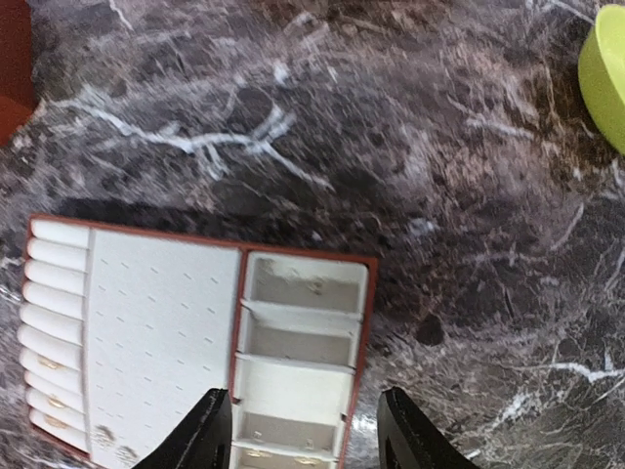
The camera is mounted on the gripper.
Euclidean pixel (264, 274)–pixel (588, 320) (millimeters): 201
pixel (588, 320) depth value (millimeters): 153
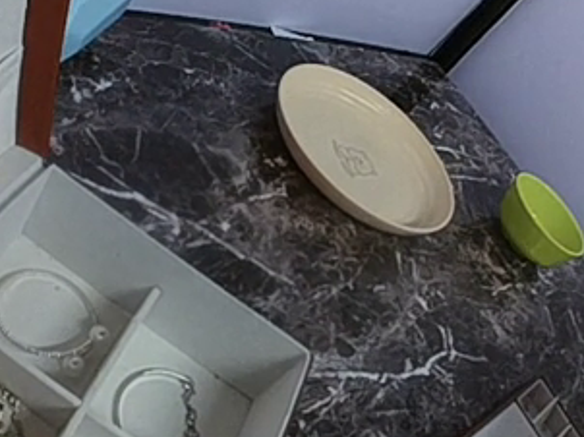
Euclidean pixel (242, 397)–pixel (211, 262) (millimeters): 98
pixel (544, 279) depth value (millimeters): 699
